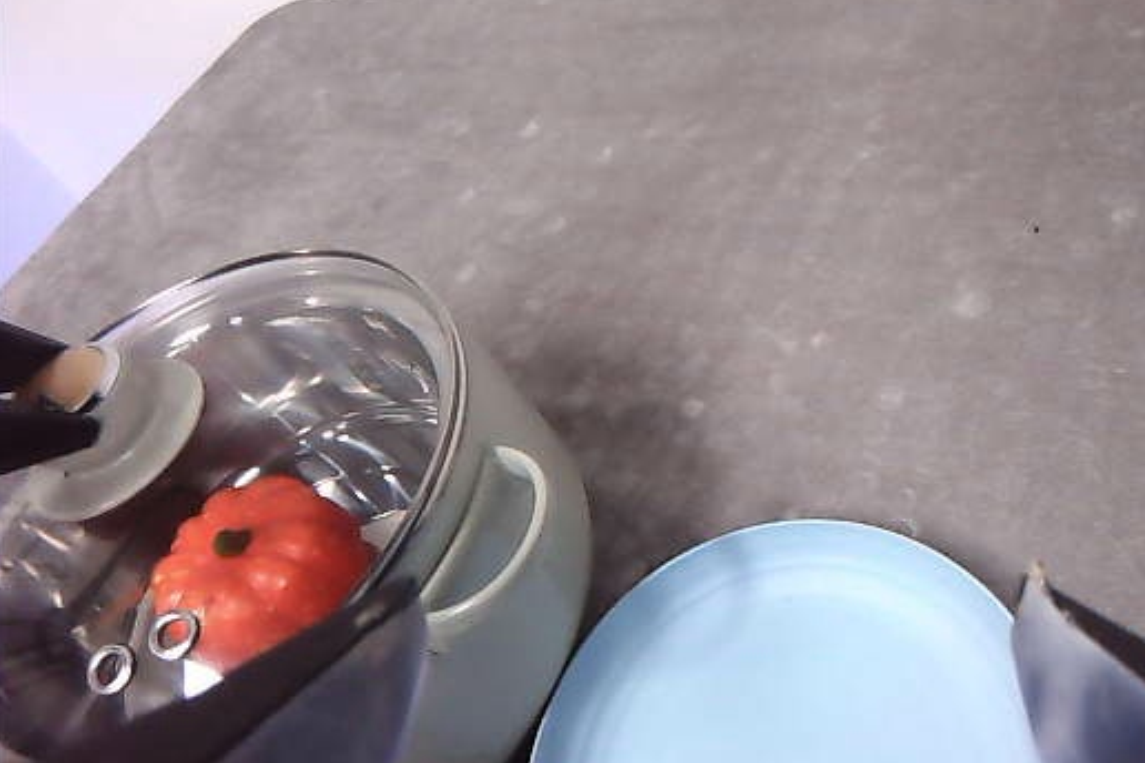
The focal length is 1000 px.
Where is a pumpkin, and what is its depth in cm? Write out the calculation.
Pixel: (271, 555)
Edges: (200, 624), (325, 499)
Size in pixels = sqrt((325 - 200)^2 + (624 - 499)^2) = 177 px
Physical size: about 6.6 cm
Distance from the camera = focal length * physical size / size in pixels = 1000 * 6.6 / 177 = 37.3 cm
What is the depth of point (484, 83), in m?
0.764
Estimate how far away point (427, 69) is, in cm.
80.5
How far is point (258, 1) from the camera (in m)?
0.988
